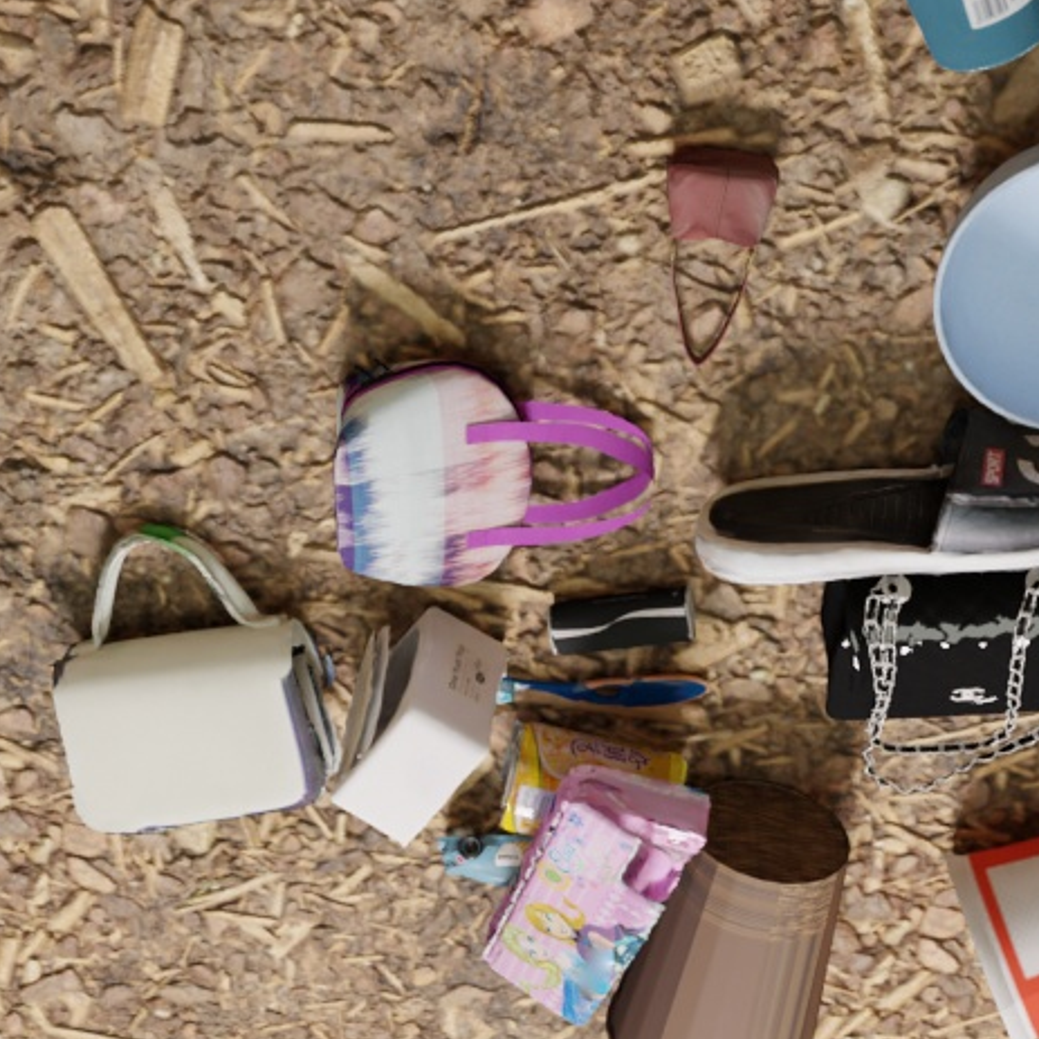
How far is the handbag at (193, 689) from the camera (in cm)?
118.7
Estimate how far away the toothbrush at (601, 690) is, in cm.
120.7
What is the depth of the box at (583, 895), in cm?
119.6
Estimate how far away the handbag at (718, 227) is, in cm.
103.7
